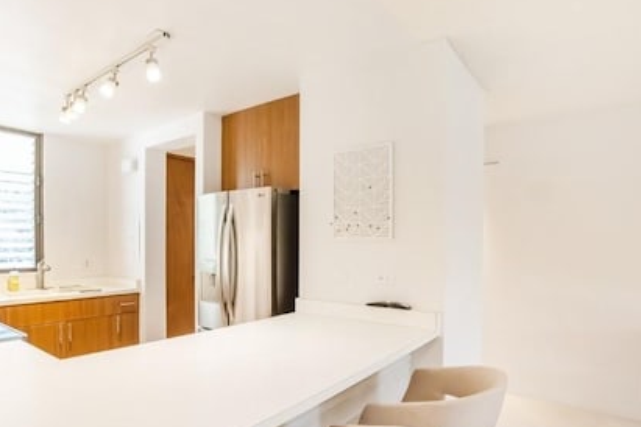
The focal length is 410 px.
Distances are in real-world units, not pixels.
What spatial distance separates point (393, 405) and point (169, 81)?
246 centimetres

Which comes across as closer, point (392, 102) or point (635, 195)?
point (392, 102)

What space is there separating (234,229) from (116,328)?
1.86 m

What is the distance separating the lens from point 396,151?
241cm

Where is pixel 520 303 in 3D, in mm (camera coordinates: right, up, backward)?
(1737, -823, -3776)

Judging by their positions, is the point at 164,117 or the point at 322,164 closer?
the point at 322,164

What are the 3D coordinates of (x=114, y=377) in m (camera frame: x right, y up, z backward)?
(-0.64, -0.51, -1.13)

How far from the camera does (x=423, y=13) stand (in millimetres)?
2092

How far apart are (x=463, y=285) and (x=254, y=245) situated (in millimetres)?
1341

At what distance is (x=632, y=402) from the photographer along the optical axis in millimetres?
3284

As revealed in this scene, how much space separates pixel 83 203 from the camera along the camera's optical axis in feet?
13.6

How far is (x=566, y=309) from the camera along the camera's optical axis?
141 inches

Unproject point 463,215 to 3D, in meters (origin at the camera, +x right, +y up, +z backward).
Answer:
(0.82, -0.03, -2.53)

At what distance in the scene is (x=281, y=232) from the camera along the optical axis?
2776 millimetres

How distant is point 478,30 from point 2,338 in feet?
8.76

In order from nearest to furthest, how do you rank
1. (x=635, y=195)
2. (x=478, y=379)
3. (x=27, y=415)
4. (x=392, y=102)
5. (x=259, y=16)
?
(x=27, y=415)
(x=478, y=379)
(x=259, y=16)
(x=392, y=102)
(x=635, y=195)

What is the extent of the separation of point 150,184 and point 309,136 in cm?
211

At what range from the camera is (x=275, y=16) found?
208 cm

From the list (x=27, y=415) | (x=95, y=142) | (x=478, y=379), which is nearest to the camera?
(x=27, y=415)

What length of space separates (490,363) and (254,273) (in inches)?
97.2

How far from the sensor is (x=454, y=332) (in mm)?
2287

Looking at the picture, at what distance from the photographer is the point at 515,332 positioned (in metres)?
3.76

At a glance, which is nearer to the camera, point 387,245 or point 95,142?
point 387,245
